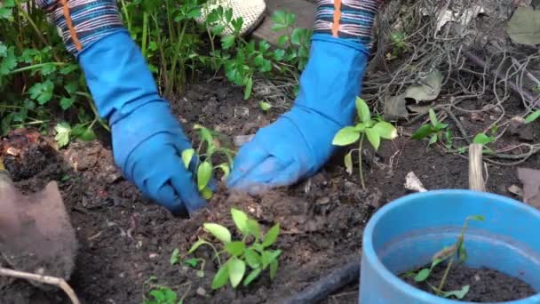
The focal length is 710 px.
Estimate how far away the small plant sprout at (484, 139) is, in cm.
171.0
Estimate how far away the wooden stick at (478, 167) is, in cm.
147.8
